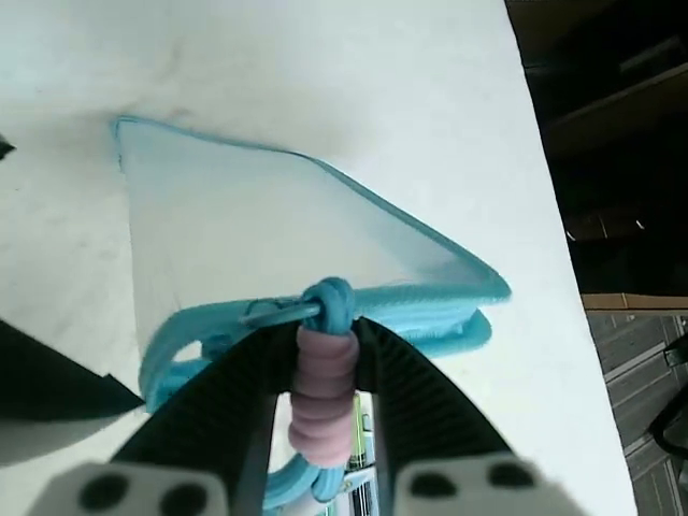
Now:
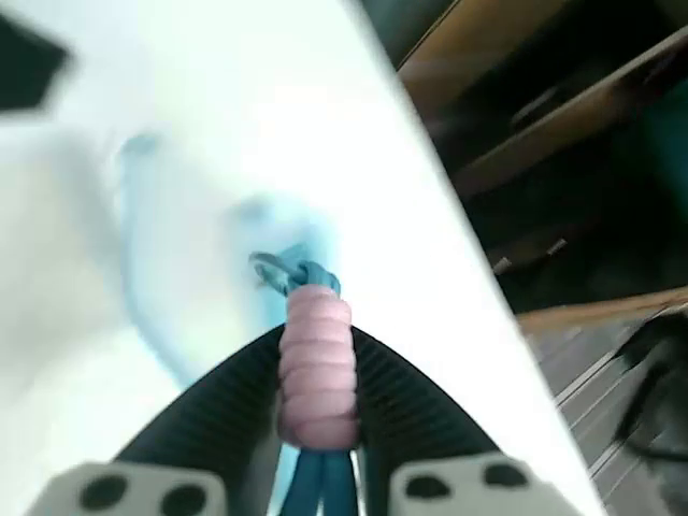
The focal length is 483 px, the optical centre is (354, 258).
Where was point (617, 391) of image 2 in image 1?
[664, 383]
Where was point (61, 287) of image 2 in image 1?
[110, 219]
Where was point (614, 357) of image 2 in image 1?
[666, 349]
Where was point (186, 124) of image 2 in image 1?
[263, 45]
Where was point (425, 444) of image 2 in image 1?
on the gripper
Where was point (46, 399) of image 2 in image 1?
[85, 339]
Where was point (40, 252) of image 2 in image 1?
[90, 177]
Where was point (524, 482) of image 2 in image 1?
on the gripper
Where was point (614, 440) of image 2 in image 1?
[650, 430]
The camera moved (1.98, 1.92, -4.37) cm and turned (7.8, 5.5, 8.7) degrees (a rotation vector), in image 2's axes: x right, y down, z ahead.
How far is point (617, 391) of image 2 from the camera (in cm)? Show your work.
Same point in image 1: (664, 383)
Lens distortion: small
Without the rotation = (664, 383) rotated by (-7.8, -5.5, -8.7) degrees = (632, 401)
Disparity in x = 632 − 617 = 15 px
Pixels from centre = 632 − 354 = 278 px
Depth = (focal length × move right − pixels from centre × move ahead) / disparity = (483 × 1.98 − 278 × (-4.37)) / 15 = (956.34 − (-1214.86)) / 15 = 2171.2 / 15 = 144.7 cm
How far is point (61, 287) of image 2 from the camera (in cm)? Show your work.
Same point in image 1: (110, 219)
Lens distortion: small
Without the rotation = (110, 219) rotated by (-7.8, -5.5, -8.7) degrees = (50, 328)
Disparity in y = 328 − 287 = 41 px
Pixels from centre = 328 − 258 = 70 px
Depth = (focal length × move down − pixels from centre × move ahead) / disparity = (483 × 1.92 − 70 × (-4.37)) / 41 = (927.36 − (-305.9)) / 41 = 1233.26 / 41 = 30.1 cm
